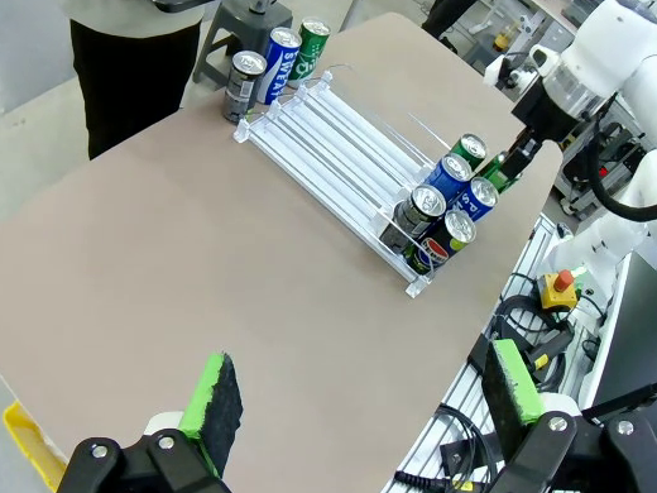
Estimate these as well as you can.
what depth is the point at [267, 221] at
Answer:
650 millimetres.
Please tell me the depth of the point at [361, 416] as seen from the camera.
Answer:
562 millimetres.
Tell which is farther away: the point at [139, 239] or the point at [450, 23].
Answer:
The point at [450, 23].
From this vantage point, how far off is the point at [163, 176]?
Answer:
624 millimetres.
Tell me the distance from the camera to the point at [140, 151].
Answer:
630 millimetres.
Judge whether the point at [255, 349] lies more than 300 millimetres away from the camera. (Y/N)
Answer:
Y.
